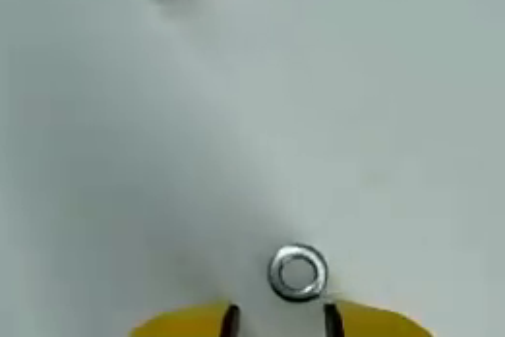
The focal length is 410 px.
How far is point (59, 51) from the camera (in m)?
0.158
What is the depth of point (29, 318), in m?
0.120
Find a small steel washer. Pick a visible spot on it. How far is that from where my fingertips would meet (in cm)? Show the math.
Where the fingertips would meet: pixel (297, 292), depth ≈ 12.8 cm
Small steel washer: pixel (295, 252), depth ≈ 12.9 cm
Ahead = object depth - fingertip depth = 12.9 - 12.8 = 0.1 cm
Right of the fingertips ≈ -0.1 cm
Down from the fingertips ≈ -1.4 cm
Straight-line distance = √(ahead² + right² + down²) = √(0.1² + (-0.1)² + (-1.4)²) = 1.4 cm
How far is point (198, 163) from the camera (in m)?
0.140
